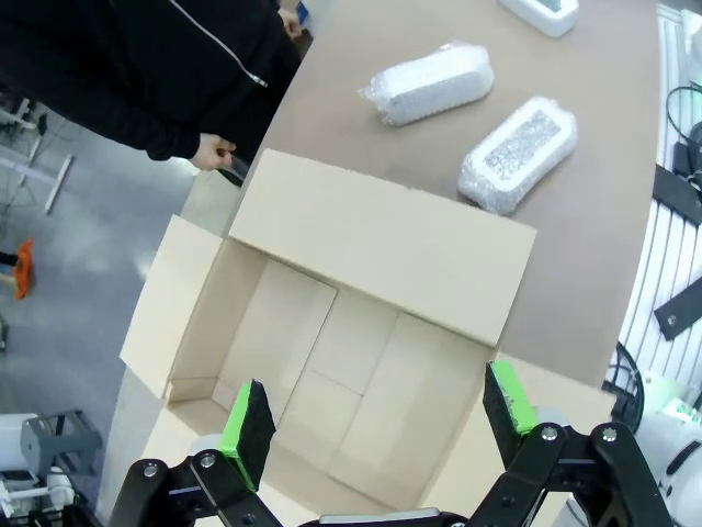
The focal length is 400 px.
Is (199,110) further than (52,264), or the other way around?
(52,264)

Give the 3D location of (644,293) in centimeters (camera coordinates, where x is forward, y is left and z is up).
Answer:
(51.8, -47.5, -4.1)

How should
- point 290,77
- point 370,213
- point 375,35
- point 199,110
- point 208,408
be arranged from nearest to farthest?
point 370,213, point 208,408, point 375,35, point 199,110, point 290,77

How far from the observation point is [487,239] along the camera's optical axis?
375 mm

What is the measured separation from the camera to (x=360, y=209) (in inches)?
16.77

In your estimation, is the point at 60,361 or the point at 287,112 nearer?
the point at 287,112

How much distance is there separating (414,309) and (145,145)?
0.600 meters

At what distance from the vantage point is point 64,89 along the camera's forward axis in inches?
18.41

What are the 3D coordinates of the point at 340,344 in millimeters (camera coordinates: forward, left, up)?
(517, 13, -99)

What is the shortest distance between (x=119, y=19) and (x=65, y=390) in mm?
2423

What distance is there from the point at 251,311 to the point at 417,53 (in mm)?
477

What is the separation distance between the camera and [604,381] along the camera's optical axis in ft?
1.685

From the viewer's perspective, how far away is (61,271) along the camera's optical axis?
2.188m

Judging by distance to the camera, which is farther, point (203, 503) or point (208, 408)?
point (208, 408)

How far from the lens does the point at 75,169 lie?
235.6 centimetres

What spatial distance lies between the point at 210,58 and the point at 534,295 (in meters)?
0.649

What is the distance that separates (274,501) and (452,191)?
445 millimetres

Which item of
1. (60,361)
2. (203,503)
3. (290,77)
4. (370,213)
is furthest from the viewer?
(60,361)

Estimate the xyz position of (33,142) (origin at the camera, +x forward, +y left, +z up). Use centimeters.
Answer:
(264.6, 287.7, 114.6)

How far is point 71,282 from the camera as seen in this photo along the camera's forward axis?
2.123 m

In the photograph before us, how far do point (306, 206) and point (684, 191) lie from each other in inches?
25.00

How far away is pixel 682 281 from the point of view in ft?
1.631

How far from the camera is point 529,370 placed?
1.109ft
